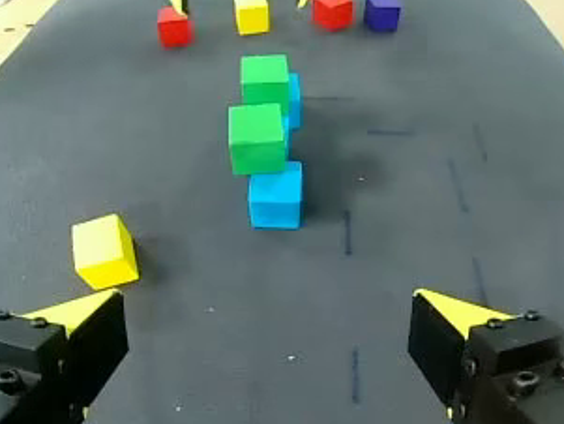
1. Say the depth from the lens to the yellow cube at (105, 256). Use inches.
7.7 in
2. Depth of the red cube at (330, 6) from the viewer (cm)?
36.8 cm
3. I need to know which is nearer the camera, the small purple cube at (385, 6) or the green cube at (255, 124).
the green cube
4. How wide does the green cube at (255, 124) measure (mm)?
30 mm
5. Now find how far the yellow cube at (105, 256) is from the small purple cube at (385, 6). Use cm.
33.5 cm
